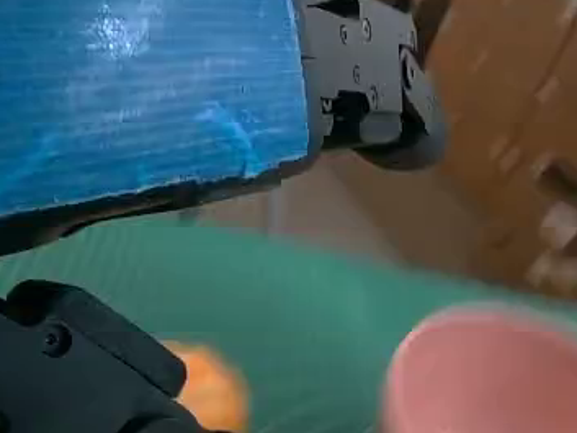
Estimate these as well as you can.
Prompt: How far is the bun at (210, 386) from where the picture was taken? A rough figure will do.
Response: That's 0.3 m.

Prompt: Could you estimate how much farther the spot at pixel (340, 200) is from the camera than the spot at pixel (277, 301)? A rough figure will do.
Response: Around 1.7 m, I think.

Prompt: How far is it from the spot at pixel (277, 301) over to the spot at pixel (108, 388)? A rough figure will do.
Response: Best guess: 0.4 m.

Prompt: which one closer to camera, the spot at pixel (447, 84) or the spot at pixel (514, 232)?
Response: The spot at pixel (514, 232) is closer to the camera.

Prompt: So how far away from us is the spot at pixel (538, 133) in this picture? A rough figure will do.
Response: The camera is 2.2 m from the spot at pixel (538, 133).

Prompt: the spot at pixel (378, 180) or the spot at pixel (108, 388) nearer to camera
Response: Looks like the spot at pixel (108, 388).

